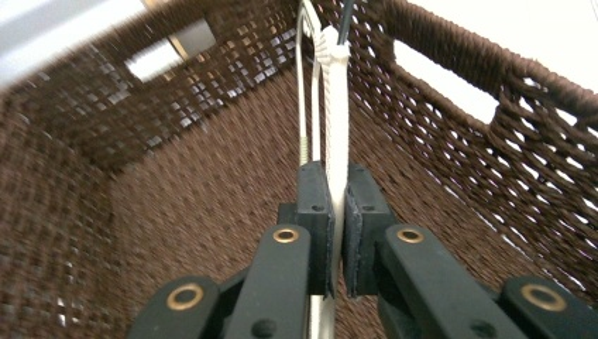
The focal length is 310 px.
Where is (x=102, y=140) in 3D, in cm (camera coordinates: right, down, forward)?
(-18.8, -2.8, 28.9)

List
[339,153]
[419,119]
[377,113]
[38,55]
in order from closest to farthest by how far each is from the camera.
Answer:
1. [339,153]
2. [419,119]
3. [377,113]
4. [38,55]

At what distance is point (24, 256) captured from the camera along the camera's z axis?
0.581 ft

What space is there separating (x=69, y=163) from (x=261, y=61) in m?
0.201

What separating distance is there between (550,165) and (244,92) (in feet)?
0.902

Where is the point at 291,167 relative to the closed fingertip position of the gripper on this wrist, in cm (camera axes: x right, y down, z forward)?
(-1.7, -0.9, 16.1)

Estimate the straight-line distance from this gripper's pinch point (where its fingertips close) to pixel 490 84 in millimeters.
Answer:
103

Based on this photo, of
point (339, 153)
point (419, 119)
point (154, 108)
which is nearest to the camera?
point (339, 153)

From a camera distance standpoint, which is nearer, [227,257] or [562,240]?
[562,240]

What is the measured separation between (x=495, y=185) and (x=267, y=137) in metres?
0.192

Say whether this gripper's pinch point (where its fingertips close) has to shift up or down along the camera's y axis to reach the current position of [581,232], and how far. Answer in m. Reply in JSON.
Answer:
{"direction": "down", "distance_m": 0.024}

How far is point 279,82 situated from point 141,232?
20.2 centimetres

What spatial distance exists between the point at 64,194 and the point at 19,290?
0.089 metres

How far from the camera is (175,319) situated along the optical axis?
51mm

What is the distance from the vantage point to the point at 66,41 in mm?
1104

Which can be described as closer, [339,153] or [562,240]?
[339,153]

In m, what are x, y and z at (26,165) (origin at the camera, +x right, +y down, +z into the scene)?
(-0.190, -0.002, 0.211)

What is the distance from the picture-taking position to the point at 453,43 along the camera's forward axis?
15.4 centimetres

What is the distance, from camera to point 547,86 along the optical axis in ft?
0.405

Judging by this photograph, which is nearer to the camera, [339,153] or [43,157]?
[339,153]

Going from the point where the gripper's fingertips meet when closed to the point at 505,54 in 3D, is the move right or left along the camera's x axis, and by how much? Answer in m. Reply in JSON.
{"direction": "right", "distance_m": 0.081}

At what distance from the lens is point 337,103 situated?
0.291 feet

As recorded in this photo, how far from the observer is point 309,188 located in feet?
0.300

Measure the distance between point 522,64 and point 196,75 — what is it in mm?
263

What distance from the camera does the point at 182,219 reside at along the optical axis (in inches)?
10.79

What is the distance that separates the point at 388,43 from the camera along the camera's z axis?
0.203m

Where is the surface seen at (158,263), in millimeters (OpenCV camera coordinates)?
(-119, 79, 258)
